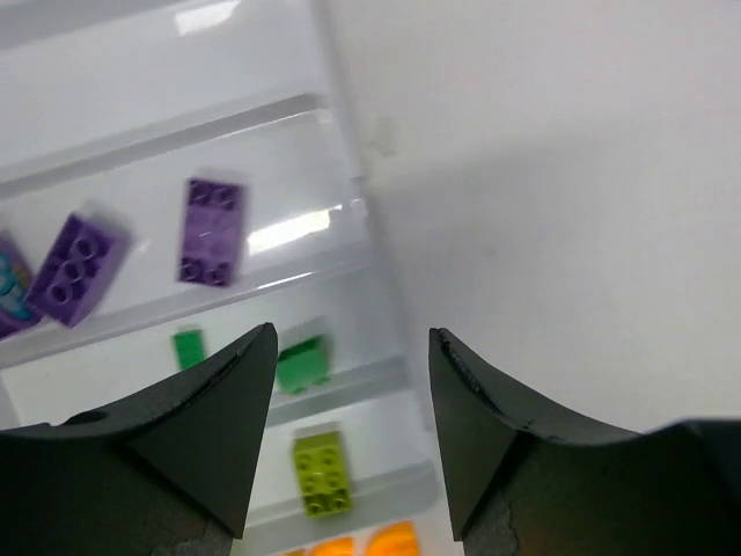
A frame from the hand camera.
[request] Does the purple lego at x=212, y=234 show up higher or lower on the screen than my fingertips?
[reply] The purple lego at x=212, y=234 is higher in the camera image.
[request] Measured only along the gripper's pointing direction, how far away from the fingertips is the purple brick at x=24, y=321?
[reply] Approx. 2.7in.
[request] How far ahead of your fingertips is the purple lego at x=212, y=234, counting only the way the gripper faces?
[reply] About 4.5in along the axis.
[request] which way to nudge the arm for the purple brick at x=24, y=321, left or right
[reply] I'd say left.
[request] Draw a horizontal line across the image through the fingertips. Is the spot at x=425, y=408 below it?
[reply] Yes.
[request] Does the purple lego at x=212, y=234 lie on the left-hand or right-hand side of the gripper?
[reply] Confirmed: left.
